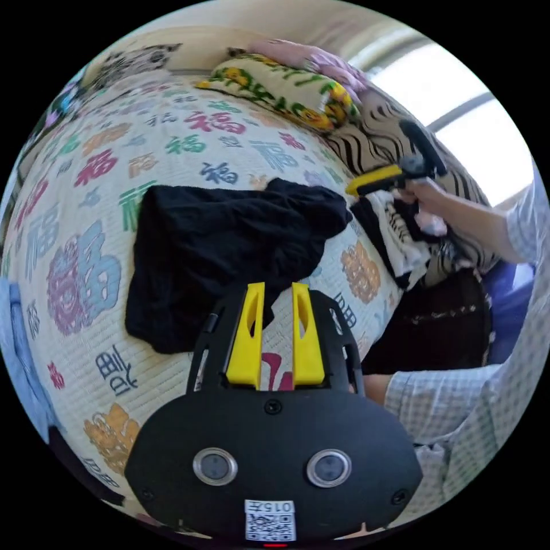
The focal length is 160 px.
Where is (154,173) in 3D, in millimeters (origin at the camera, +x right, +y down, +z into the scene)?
(-263, -230, 240)

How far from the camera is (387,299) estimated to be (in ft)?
1.630

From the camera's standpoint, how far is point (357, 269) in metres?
0.439

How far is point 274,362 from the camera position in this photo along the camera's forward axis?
0.834 feet

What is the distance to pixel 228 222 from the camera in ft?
0.787

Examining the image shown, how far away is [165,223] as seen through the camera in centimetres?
19.8

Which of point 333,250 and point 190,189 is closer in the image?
point 190,189

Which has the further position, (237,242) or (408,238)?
(408,238)

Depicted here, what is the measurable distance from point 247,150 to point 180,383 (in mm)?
571

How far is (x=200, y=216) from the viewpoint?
215mm

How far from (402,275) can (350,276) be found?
32.9 cm

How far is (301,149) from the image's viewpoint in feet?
1.787

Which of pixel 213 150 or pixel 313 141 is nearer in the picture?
pixel 213 150

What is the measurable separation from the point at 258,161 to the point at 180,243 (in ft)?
1.149

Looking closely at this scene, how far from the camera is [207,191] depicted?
0.255 meters

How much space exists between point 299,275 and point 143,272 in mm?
274

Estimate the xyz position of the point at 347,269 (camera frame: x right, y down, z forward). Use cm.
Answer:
(19.1, -2.9, 41.4)

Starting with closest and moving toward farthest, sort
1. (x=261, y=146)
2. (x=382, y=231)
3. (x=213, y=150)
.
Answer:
1. (x=213, y=150)
2. (x=261, y=146)
3. (x=382, y=231)

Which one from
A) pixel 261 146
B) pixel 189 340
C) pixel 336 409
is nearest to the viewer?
pixel 336 409

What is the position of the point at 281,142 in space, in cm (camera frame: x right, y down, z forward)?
(1.8, -53.8, 49.2)

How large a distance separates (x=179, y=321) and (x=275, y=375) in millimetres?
179

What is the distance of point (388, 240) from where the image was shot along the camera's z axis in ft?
1.716
